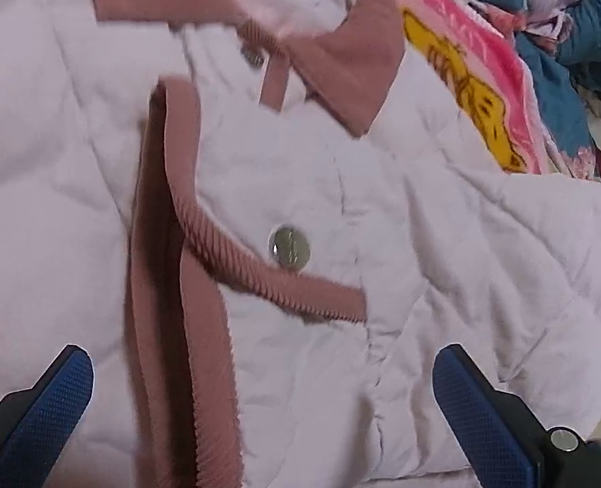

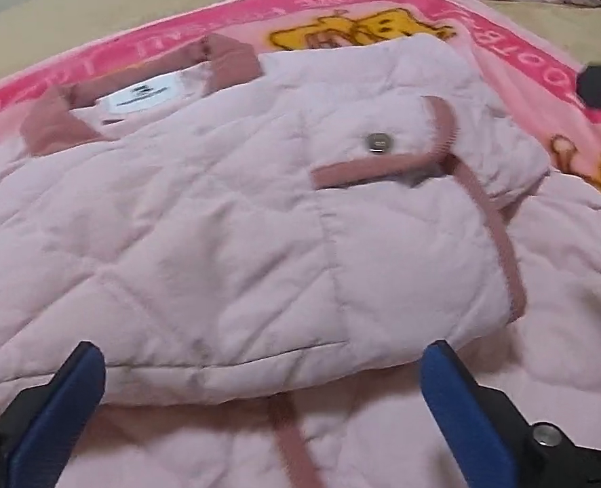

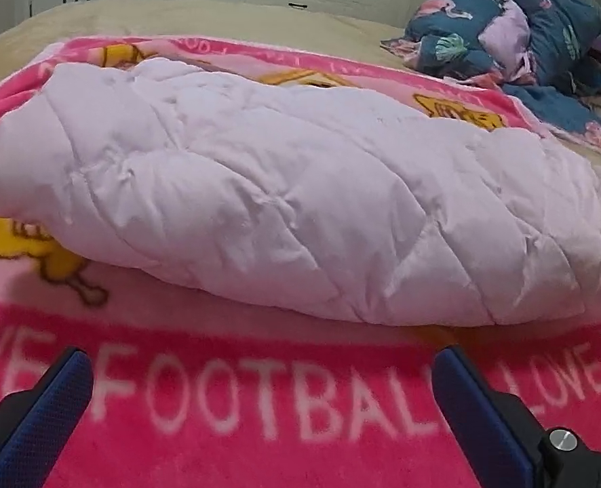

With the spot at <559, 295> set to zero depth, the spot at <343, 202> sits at -0.041 meters.
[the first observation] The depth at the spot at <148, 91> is 0.158 meters.
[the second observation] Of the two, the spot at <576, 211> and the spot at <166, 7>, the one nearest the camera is the spot at <576, 211>.
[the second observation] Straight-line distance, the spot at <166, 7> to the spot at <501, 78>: 0.604 meters.
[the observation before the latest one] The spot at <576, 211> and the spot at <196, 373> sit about 0.247 meters from each other.
